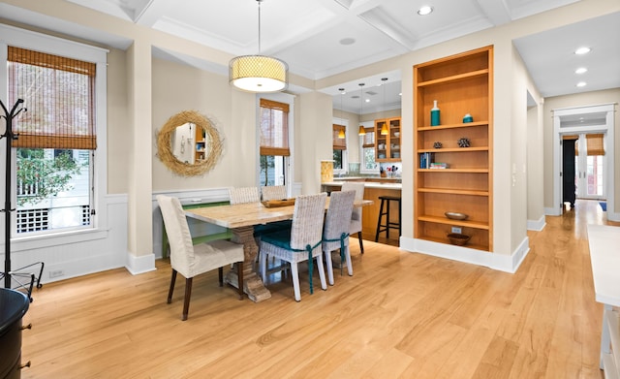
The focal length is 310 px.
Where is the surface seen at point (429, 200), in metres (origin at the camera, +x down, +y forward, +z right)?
(0.15, 4.47, 1.71)

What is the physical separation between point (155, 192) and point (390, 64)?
3710 mm

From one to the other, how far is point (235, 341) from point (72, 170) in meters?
2.80

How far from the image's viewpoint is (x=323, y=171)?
19.4ft

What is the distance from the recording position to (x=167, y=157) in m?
4.15

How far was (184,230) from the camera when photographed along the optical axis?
245cm

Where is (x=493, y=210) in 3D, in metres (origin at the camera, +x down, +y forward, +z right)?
(0.25, 3.71, 2.18)

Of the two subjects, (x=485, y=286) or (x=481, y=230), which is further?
(x=481, y=230)

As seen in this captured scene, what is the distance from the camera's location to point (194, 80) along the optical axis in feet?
14.5

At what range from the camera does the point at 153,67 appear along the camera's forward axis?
4.02 meters

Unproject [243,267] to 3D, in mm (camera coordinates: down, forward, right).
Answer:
(733, 2955, -628)

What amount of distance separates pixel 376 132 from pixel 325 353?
266 inches

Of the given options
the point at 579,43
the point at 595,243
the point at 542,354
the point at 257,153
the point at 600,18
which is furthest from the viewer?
the point at 257,153

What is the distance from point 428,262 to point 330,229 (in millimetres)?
1557

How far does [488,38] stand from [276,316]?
3.81m

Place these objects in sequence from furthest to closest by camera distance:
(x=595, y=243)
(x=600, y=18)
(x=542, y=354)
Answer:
(x=600, y=18) → (x=542, y=354) → (x=595, y=243)

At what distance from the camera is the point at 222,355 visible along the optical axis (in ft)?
6.57

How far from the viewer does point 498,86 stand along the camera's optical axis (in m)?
3.59

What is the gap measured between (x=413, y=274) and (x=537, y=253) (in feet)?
6.99

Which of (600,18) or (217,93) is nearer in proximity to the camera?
(600,18)

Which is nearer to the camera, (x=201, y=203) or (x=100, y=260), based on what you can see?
(x=100, y=260)

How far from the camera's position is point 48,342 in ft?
7.07

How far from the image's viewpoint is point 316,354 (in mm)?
2023
